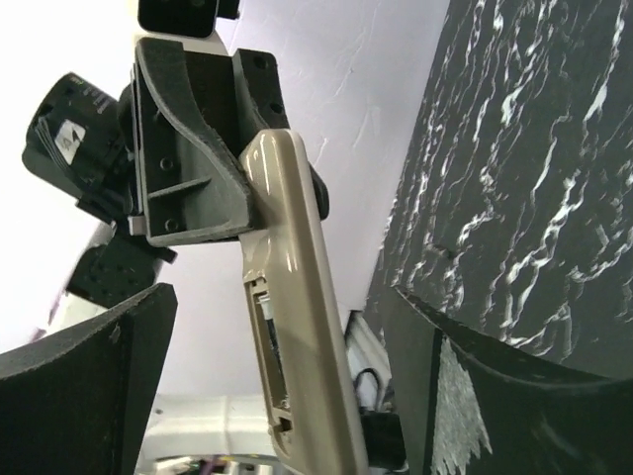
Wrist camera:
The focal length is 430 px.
which is nearer, the spot at [321, 351] or the spot at [139, 32]
A. the spot at [139, 32]
B. the spot at [321, 351]

B.

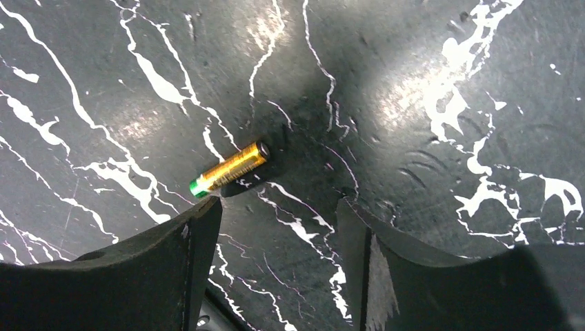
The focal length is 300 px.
which is nearer, the spot at [130, 315] or the spot at [139, 31]
A. the spot at [139, 31]
B. the spot at [130, 315]

B.

